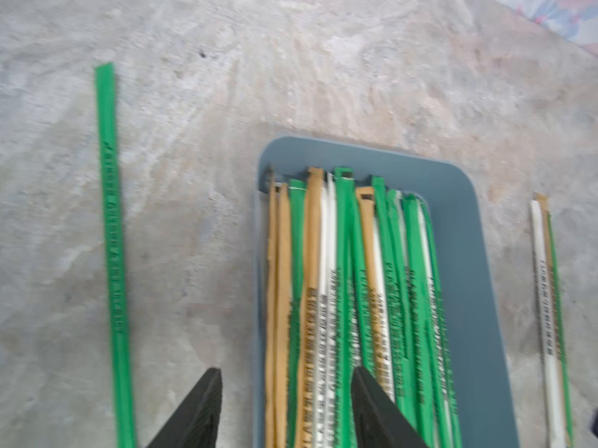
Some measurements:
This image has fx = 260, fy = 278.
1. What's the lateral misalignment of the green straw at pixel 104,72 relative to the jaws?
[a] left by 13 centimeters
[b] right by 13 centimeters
a
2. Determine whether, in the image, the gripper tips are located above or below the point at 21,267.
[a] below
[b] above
a
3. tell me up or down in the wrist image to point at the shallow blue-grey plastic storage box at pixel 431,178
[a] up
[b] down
a
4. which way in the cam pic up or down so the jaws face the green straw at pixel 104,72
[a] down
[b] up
b
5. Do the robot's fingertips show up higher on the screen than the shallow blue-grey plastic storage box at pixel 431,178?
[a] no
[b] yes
a
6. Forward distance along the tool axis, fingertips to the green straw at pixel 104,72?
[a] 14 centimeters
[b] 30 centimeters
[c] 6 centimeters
a
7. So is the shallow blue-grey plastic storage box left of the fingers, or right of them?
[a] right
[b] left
a
